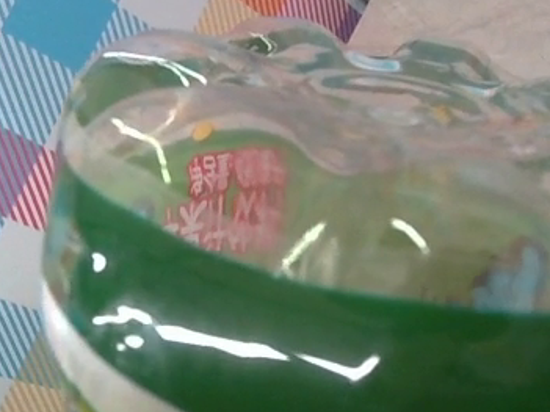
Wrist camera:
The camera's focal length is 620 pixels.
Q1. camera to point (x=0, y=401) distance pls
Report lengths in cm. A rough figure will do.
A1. 71 cm

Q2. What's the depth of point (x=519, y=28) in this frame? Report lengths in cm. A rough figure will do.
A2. 57 cm

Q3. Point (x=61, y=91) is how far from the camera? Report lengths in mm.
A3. 676 mm

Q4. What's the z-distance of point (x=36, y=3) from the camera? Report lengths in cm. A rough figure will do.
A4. 64 cm

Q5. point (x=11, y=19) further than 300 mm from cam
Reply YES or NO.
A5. YES

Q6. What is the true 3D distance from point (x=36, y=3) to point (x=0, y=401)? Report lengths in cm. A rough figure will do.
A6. 44 cm

